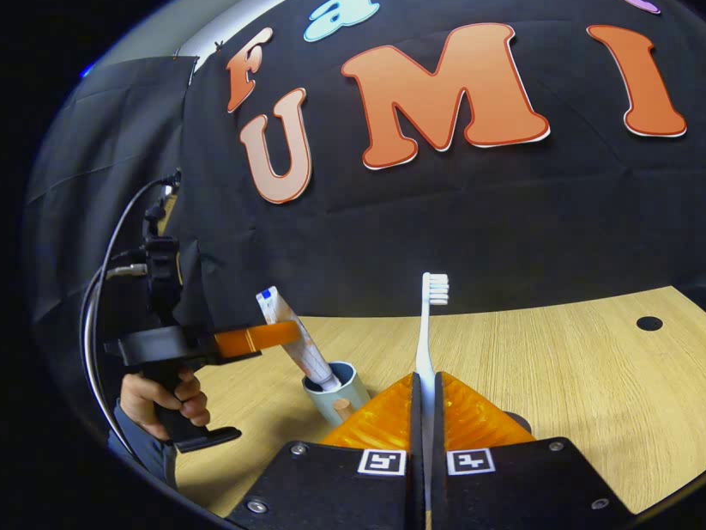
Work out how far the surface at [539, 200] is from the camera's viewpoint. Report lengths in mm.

Its depth is about 393 mm.

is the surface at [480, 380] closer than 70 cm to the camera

Yep

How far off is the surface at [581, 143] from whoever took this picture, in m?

I'd say 0.300 m.

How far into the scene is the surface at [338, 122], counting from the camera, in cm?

54.6 cm or so.

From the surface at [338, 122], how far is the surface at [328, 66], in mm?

Approximately 184 mm.

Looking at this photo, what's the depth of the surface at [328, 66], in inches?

Estimated at 19.6 in.

